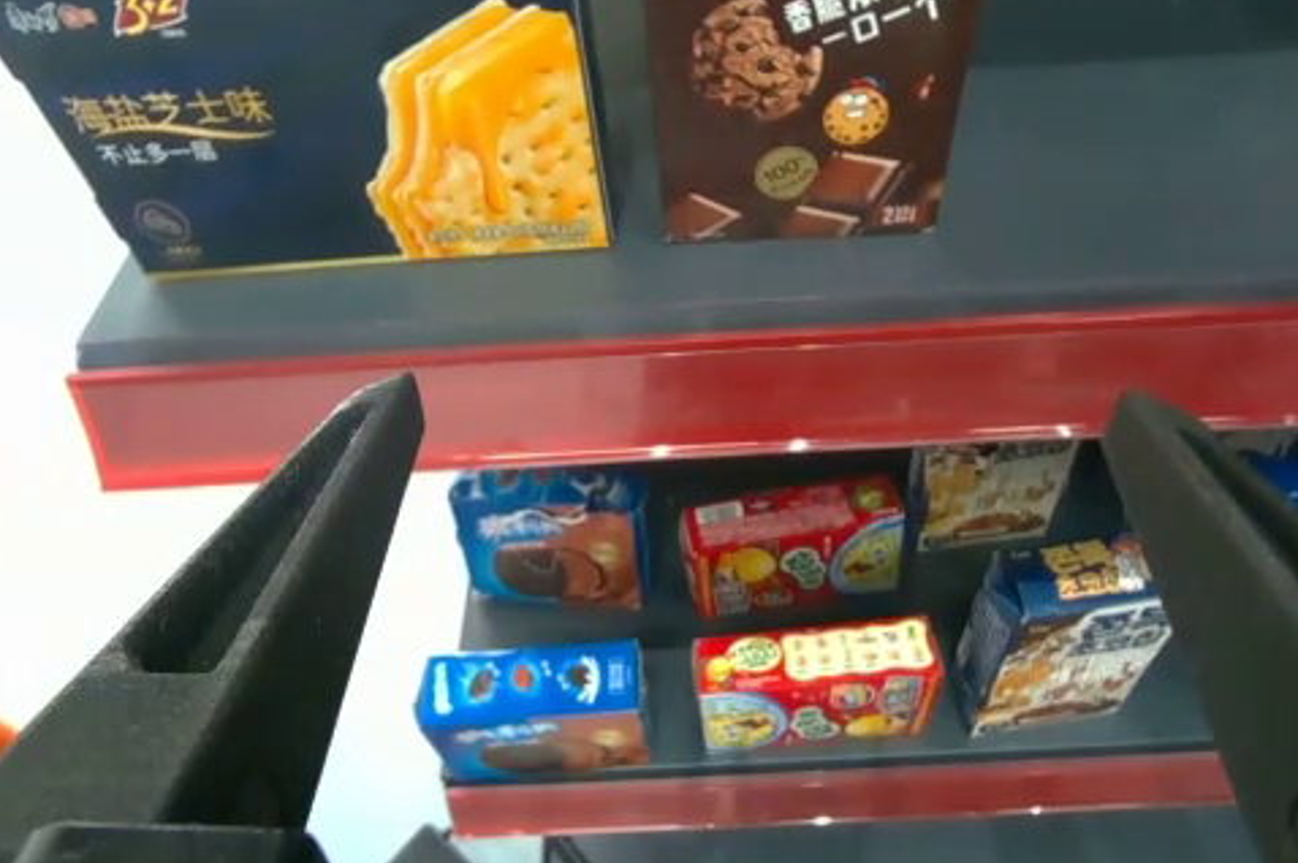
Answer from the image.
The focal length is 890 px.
[request] The cracker box at pixel column 829, row 682 stays put while the brown cookie box at pixel column 810, row 55 is moved to it. Is that move closer to the camera or farther from the camera?
[reply] farther
[request] In the image, to move the brown cookie box at pixel column 810, row 55 to the cracker box at pixel column 829, row 682, is the direction down or up?
[reply] down
